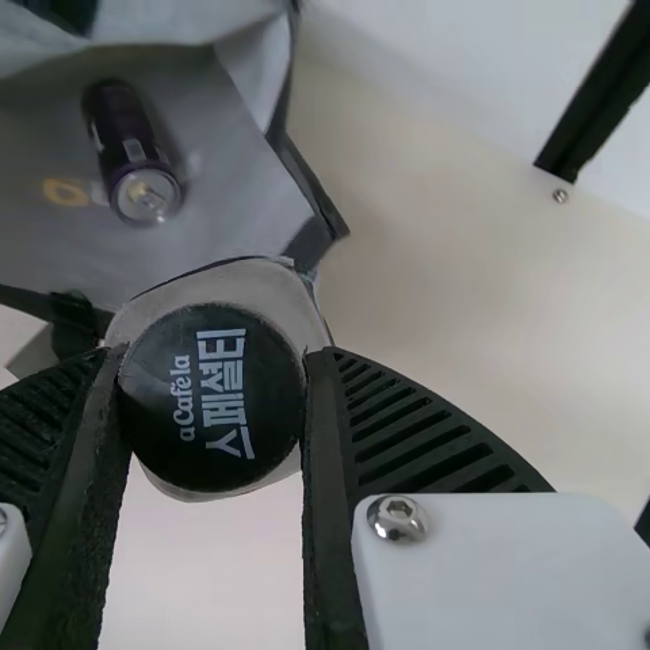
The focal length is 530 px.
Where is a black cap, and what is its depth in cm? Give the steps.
Position in the image: (210, 378)
Opposite edges: (212, 304), (212, 492)
Apparent span = 492 − 304 = 188 px
Physical span ≈ 3.8 cm
Distance = focal length × physical span / apparent span = 530 × 3.8 / 188 = 10.7 cm
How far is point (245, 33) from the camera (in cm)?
27.9
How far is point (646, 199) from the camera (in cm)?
44.9
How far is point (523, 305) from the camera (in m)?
0.436
